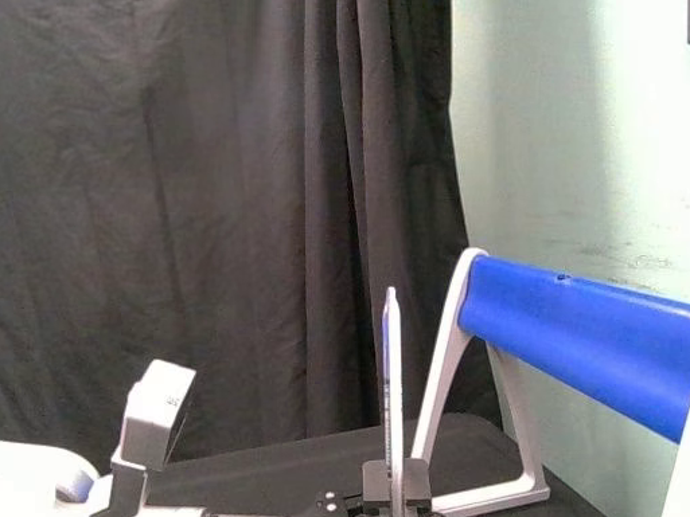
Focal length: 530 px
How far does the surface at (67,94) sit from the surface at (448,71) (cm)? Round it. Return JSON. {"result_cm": 83}
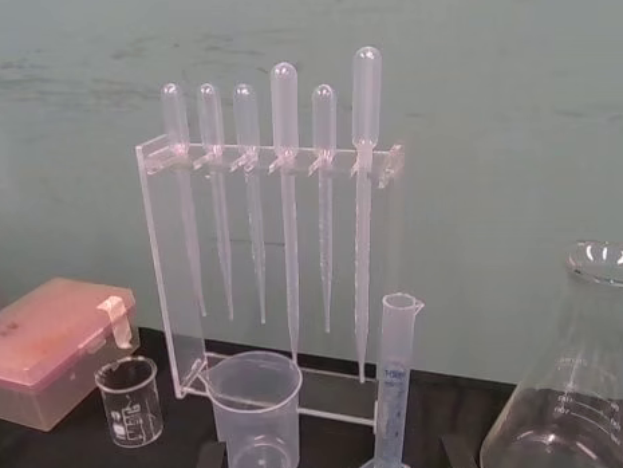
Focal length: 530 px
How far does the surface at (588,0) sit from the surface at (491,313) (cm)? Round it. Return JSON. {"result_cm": 34}
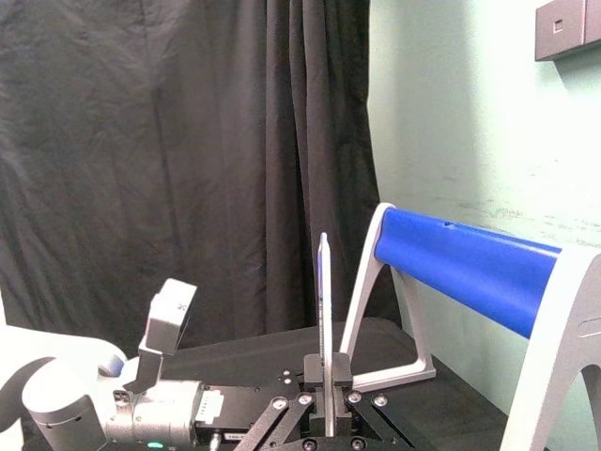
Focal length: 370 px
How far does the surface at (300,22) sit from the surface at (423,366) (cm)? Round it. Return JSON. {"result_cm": 80}
